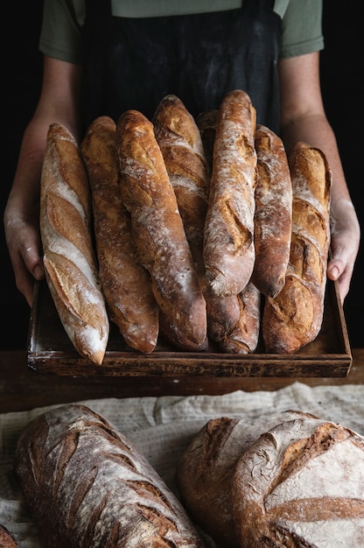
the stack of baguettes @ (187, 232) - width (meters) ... 0.39
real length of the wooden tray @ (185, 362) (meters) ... 0.42
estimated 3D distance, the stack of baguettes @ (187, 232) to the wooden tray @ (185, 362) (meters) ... 0.18
